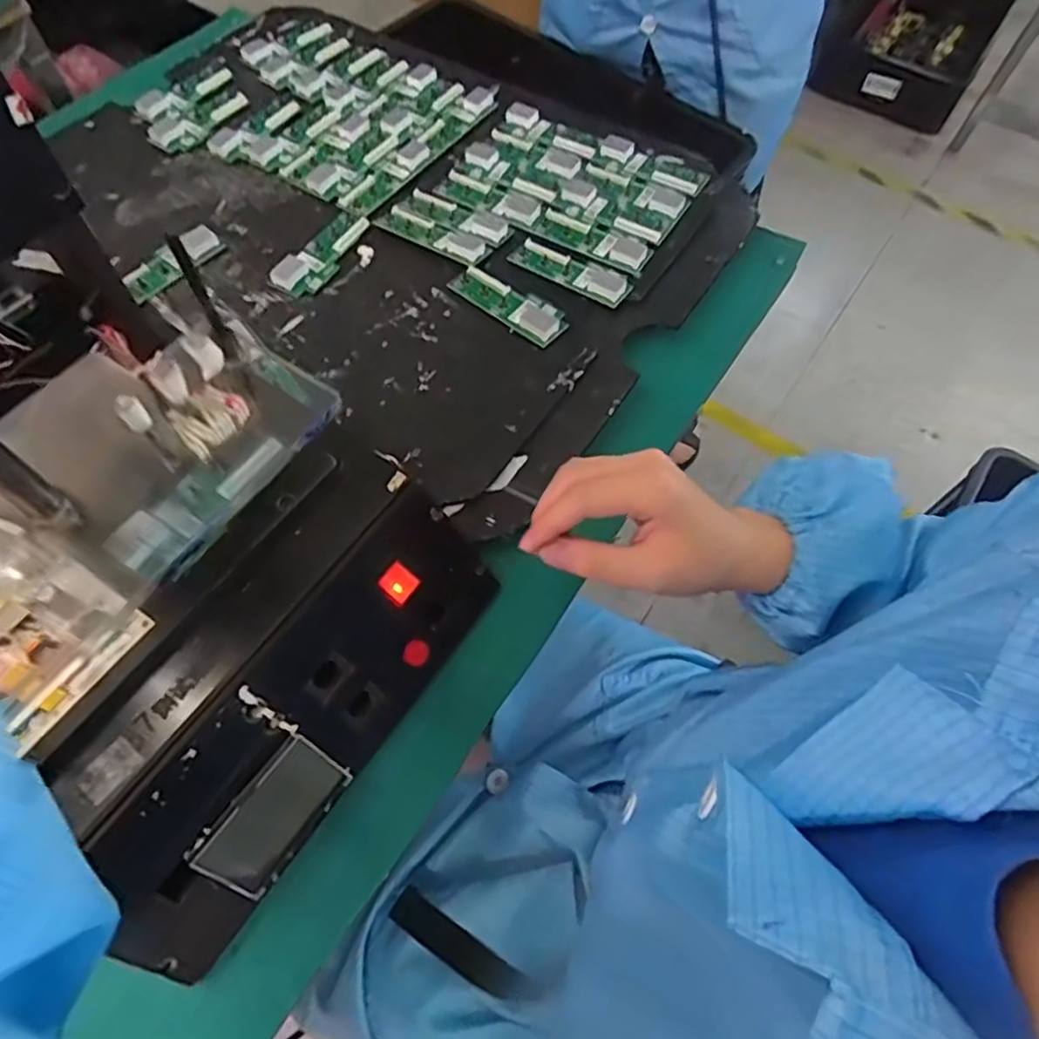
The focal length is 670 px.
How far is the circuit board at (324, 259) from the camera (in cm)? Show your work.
Edge pixels: (280, 291), (367, 219)
Physical size ~ 9.2 cm
Size in pixels = sqrt((367 - 280)**2 + (291 - 219)**2) = 113 px
Distance = focal length * physical size / size in pixels = 670 * 9.2 / 113 = 54.5 cm
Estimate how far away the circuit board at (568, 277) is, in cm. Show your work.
Edge pixels: (515, 247), (626, 296)
Physical size ~ 9.8 cm
Size in pixels = sqrt((626 - 515)**2 + (296 - 247)**2) = 121 px
Distance = focal length * physical size / size in pixels = 670 * 9.8 / 121 = 54.3 cm
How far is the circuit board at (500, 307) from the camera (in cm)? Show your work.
Edge pixels: (458, 275), (561, 335)
Physical size ~ 9.2 cm
Size in pixels = sqrt((561 - 458)**2 + (335 - 275)**2) = 119 px
Distance = focal length * physical size / size in pixels = 670 * 9.2 / 119 = 51.8 cm
